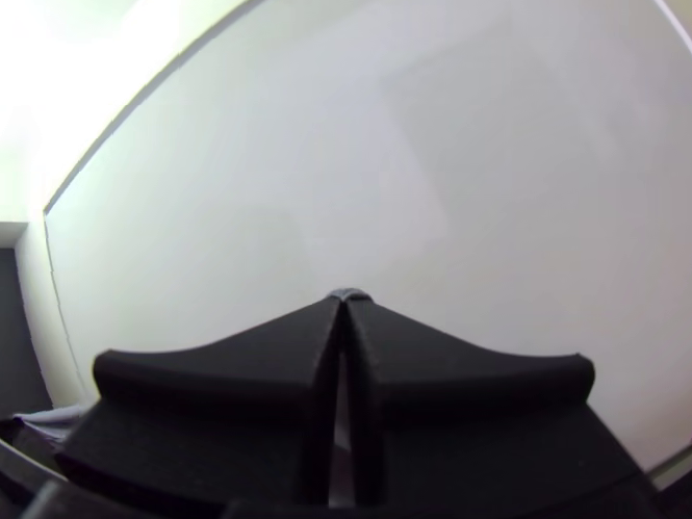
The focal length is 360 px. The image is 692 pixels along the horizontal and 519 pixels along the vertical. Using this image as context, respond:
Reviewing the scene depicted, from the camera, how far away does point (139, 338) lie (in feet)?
2.617

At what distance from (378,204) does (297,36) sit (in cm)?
36.6

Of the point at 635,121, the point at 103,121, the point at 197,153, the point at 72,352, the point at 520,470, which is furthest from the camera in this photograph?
the point at 72,352

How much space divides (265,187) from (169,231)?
0.926 ft

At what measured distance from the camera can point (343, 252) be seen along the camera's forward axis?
0.574 meters

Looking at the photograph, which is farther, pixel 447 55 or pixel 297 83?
pixel 297 83

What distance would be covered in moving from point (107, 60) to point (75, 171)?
14.84 inches

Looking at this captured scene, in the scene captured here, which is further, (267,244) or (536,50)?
(267,244)

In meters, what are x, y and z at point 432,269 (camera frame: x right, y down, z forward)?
(0.128, 0.017, 0.525)

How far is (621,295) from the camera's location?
423 millimetres

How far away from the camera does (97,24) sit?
0.818 metres

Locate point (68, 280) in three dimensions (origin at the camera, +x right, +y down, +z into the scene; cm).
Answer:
(-94.7, 10.9, 95.5)

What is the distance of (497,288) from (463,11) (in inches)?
17.81

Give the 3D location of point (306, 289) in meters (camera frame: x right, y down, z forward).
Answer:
(-0.066, 0.052, 0.603)

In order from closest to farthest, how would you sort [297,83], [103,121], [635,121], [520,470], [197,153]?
[520,470], [635,121], [297,83], [197,153], [103,121]

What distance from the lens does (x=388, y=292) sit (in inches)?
21.64

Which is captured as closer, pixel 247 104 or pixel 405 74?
pixel 405 74

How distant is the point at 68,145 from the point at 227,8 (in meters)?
0.771

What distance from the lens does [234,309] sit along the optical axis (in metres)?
0.667

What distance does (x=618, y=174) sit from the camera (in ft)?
1.347

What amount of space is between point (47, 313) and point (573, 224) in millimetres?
1679

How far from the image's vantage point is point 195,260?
2.298 feet

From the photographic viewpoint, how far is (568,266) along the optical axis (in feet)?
1.481
